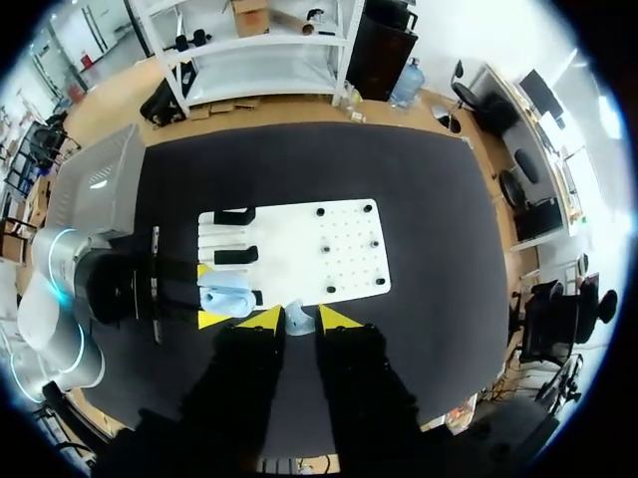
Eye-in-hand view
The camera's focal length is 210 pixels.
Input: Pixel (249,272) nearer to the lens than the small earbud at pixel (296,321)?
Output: no
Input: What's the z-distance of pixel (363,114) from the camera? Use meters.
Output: Looks like 1.378 m.
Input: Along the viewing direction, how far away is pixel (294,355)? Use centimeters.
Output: I'd estimate 27.8 cm.
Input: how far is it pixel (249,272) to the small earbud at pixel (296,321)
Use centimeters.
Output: ~22.0 cm
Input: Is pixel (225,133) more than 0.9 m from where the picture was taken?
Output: no
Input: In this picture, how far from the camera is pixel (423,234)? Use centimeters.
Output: Estimated at 34.7 cm.
